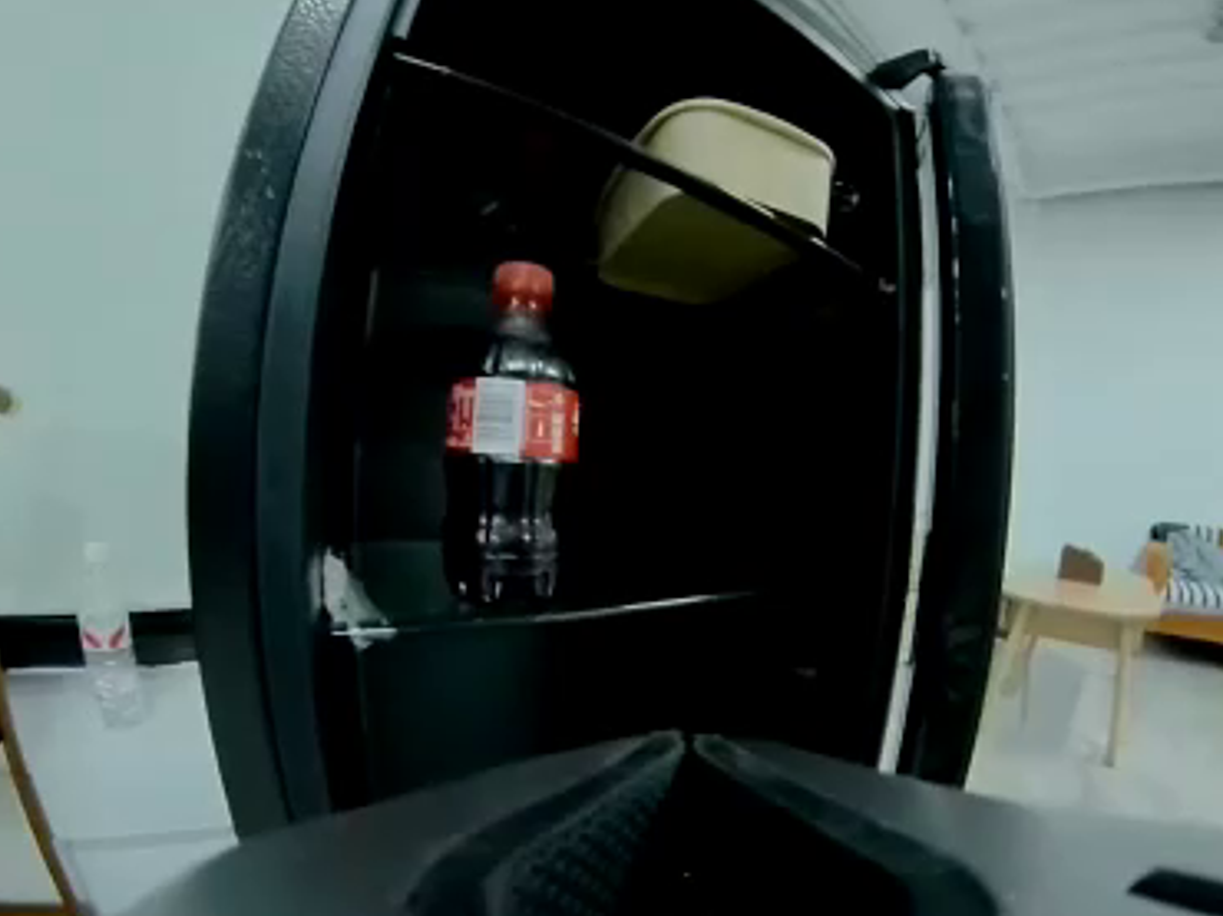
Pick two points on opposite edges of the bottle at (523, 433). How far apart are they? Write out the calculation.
True span ≈ 5.9 cm
Endpoints: (447, 431), (576, 435)
Apparent span = √((576 − 447)² + (435 − 431)²) = 129 px
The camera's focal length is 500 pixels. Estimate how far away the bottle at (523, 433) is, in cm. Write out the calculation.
Depth = focal length × true span ÷ apparent span = 500 × 5.9 ÷ 129 = 22.9 cm
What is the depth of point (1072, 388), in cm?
266.5
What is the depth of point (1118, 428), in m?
2.491
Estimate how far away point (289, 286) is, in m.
0.123
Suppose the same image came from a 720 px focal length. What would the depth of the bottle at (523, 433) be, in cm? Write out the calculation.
Depth = focal length × true span ÷ apparent span = 720 × 5.9 ÷ 129 = 32.9 cm
